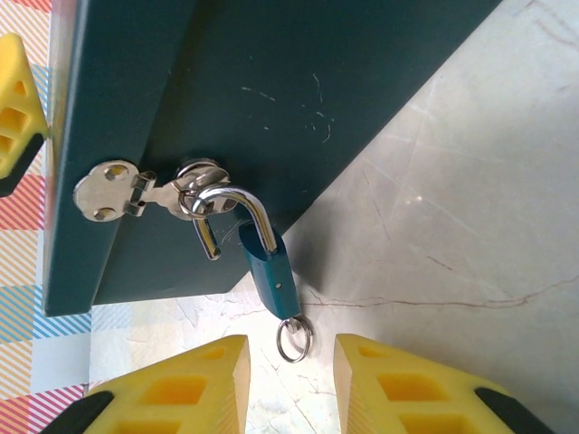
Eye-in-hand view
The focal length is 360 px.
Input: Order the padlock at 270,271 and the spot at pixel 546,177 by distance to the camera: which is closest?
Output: the spot at pixel 546,177
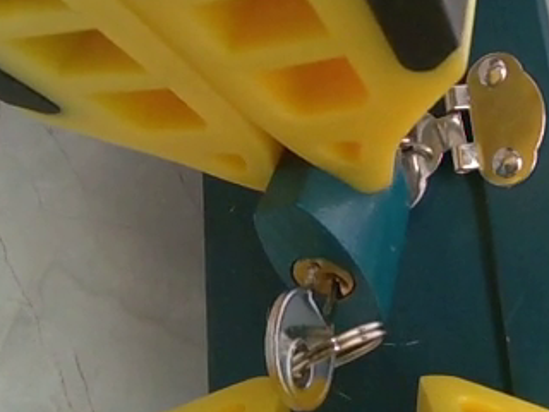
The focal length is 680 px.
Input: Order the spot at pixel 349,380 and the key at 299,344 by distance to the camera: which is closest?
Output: the key at 299,344
